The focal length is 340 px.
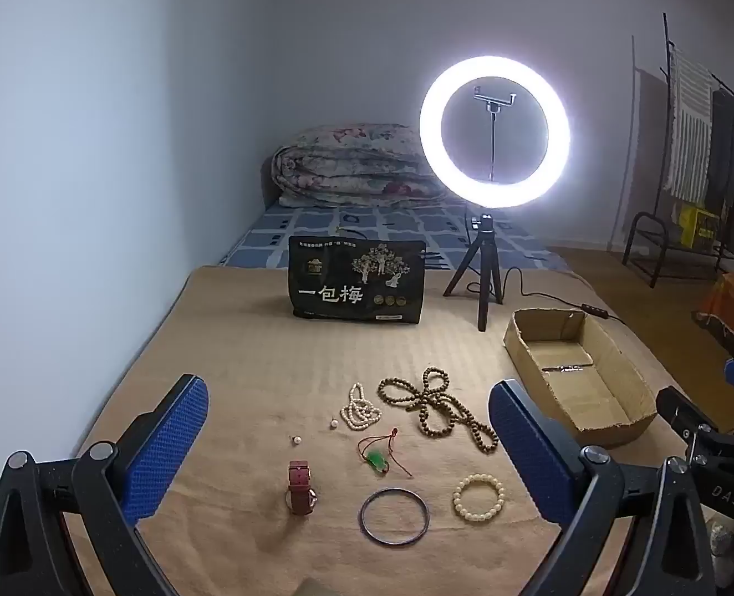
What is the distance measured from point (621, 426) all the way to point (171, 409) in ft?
1.450

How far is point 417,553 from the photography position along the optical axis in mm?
261

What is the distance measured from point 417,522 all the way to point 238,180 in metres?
1.010

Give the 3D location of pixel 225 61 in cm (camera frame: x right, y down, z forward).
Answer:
(-39.2, -66.7, 73.4)

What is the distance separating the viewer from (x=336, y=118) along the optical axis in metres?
1.543

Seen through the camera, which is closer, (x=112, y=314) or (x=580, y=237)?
(x=112, y=314)

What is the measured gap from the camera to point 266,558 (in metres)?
0.246

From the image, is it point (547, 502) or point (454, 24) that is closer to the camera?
point (547, 502)

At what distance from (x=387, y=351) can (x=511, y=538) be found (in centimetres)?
34.3

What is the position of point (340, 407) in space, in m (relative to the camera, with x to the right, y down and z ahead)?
(-0.033, 0.143, 0.430)

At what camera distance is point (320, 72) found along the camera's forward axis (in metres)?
1.417

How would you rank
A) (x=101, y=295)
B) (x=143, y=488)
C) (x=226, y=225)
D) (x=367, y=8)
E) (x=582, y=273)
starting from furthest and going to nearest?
1. (x=582, y=273)
2. (x=367, y=8)
3. (x=226, y=225)
4. (x=101, y=295)
5. (x=143, y=488)

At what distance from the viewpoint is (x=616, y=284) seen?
5.033ft

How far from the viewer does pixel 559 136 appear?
1.499 feet

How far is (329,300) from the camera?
59.6cm

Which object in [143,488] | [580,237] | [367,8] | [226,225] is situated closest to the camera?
[143,488]

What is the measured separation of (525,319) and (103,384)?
0.679 meters

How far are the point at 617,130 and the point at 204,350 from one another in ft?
8.033

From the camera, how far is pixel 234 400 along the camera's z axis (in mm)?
424

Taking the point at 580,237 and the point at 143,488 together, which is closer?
the point at 143,488

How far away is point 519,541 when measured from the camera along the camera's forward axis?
0.852 ft

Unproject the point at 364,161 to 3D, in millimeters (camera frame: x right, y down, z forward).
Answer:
(-5, -520, 1235)

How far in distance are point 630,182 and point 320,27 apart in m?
2.160
